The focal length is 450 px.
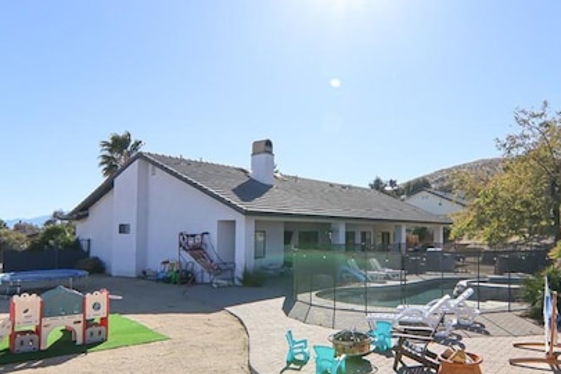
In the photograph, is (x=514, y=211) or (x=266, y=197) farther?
(x=514, y=211)

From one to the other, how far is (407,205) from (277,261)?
15.6m

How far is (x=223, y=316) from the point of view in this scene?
37.4 ft

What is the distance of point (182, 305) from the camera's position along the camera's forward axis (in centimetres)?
1314

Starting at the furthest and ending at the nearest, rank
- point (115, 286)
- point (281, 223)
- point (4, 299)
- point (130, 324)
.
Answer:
point (281, 223)
point (115, 286)
point (4, 299)
point (130, 324)

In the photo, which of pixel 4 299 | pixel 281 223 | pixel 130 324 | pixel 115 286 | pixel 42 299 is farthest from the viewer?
pixel 281 223

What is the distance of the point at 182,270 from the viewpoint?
17950mm

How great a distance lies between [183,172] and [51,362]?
12169mm

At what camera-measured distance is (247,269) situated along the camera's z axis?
656 inches

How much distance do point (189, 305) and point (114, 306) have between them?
80.6 inches

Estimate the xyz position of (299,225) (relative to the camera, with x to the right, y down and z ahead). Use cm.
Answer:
(100, 188, 2155)

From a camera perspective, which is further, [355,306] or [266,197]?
[266,197]

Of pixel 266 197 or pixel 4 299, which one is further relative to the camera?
pixel 266 197

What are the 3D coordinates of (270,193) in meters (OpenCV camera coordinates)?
(-0.38, 0.32, 20.61)

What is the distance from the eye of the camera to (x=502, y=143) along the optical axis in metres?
25.8

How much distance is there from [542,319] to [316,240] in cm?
1406

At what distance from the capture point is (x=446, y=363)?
4.99 meters

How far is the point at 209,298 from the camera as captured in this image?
45.7 feet

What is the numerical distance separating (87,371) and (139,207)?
13874 mm

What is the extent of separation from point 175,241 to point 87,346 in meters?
10.7

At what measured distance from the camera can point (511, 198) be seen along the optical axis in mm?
23627

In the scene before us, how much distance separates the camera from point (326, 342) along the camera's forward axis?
831cm

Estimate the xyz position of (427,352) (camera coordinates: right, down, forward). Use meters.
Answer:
(2.17, 2.44, 6.28)
